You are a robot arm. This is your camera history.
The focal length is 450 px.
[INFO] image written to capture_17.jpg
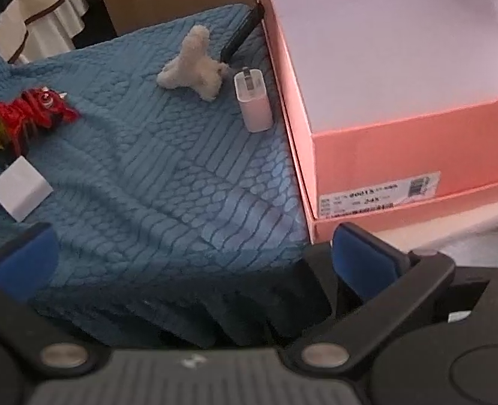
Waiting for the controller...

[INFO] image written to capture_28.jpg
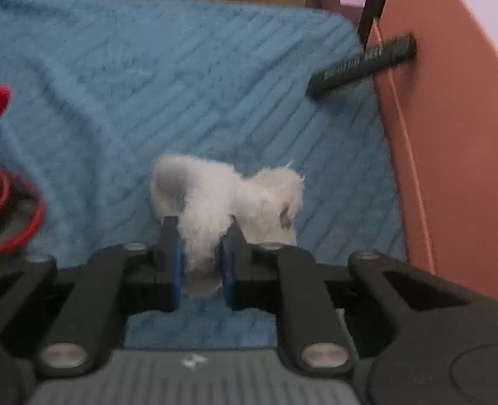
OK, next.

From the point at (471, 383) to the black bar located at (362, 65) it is 11.4 inches.
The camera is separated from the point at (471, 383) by 2.2 inches.
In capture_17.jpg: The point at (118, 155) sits 19.8 inches from the camera.
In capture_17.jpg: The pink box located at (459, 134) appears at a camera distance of 10.2 inches.
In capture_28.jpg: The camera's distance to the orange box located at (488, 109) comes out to 8.3 inches.
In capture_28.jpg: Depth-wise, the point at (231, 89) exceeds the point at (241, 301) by 10.3 inches.
